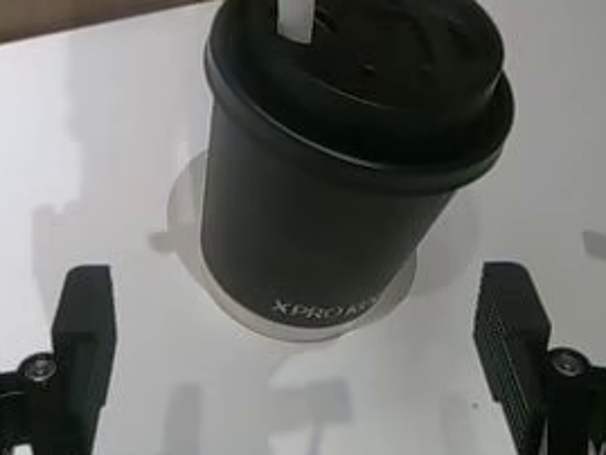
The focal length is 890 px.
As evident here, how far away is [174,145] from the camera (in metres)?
0.349

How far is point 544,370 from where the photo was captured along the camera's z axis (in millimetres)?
156

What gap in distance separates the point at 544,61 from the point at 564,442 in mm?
347

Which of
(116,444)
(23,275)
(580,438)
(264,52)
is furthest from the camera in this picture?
(23,275)

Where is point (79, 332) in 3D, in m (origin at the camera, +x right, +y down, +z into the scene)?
(-0.040, 0.018, 0.160)

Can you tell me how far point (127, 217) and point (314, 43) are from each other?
11.8 cm

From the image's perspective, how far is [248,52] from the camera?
229 millimetres

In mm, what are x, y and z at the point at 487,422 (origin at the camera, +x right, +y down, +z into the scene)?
(59, 62, 298)

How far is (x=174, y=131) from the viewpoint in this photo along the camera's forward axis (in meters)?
0.354

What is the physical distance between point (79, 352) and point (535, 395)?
0.255 ft

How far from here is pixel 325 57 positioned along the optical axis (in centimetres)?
22.9

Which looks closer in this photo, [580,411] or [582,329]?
[580,411]

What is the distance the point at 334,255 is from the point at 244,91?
5.7 cm

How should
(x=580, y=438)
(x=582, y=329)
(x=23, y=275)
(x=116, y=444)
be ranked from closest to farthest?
(x=580, y=438), (x=116, y=444), (x=23, y=275), (x=582, y=329)

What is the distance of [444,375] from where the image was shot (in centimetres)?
30.7

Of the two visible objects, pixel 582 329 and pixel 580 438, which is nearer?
pixel 580 438

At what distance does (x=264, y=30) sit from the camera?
23.1cm

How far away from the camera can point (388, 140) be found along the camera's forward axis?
0.225 m

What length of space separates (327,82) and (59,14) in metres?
0.197

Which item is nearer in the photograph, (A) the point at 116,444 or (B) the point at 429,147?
(B) the point at 429,147

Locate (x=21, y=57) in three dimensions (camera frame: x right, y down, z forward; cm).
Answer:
(-11.8, -7.1, 36.1)

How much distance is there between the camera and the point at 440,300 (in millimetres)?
328

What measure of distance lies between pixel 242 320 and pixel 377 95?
0.344 ft
